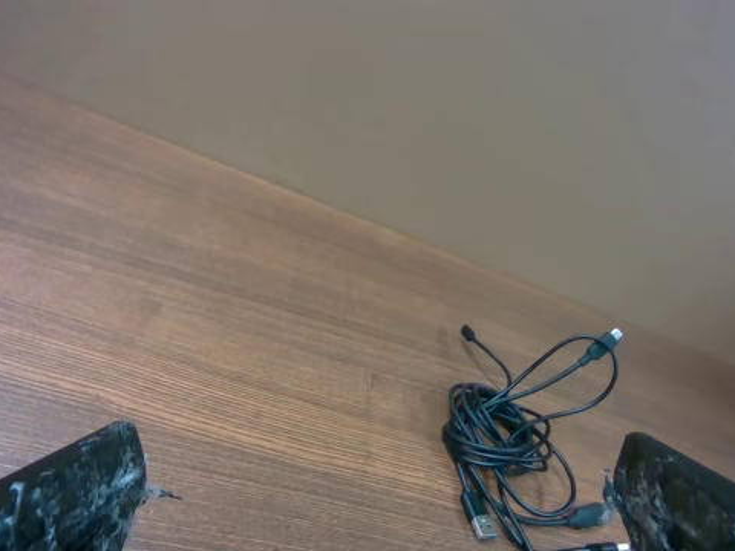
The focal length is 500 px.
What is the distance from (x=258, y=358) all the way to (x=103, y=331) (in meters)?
0.099

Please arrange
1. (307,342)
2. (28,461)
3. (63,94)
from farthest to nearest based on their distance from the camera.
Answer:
(63,94)
(307,342)
(28,461)

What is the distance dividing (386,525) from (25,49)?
60.2cm

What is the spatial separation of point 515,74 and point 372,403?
15.66 inches

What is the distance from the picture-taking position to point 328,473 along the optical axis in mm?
297

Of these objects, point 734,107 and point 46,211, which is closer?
point 46,211

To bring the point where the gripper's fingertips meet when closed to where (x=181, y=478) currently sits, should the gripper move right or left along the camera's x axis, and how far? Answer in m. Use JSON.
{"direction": "left", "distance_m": 0.099}

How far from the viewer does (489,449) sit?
0.338m

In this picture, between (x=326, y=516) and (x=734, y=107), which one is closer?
(x=326, y=516)

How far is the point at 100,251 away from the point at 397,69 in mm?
354

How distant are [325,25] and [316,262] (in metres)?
0.252

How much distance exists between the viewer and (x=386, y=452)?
329 mm

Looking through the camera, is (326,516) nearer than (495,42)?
Yes

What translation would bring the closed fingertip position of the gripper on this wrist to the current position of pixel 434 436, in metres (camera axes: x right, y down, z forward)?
(0.046, 0.083, 0.263)

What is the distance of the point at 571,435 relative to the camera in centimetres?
42.6

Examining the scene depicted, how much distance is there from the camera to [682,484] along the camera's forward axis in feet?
0.240

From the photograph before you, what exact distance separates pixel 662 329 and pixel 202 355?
66.9 centimetres

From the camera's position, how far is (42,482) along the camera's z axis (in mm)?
70

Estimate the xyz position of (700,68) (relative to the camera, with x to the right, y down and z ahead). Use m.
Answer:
(0.369, -0.230, 0.531)

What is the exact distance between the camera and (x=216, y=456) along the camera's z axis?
10.96 inches

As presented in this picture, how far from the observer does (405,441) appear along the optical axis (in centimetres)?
34.4

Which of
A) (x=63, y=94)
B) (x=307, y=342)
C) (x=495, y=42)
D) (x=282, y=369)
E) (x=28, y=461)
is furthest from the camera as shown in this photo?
(x=63, y=94)

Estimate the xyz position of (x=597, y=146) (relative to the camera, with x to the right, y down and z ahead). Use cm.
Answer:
(27.5, -15.4, 58.1)

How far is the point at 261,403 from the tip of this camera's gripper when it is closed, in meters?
0.242

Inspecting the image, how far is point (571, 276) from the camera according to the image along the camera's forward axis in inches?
26.63

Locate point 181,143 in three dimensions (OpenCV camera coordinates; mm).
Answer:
(-220, -157, 595)

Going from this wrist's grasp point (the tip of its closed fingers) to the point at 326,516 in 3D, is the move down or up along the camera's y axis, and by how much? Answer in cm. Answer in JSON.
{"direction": "down", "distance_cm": 9.9}
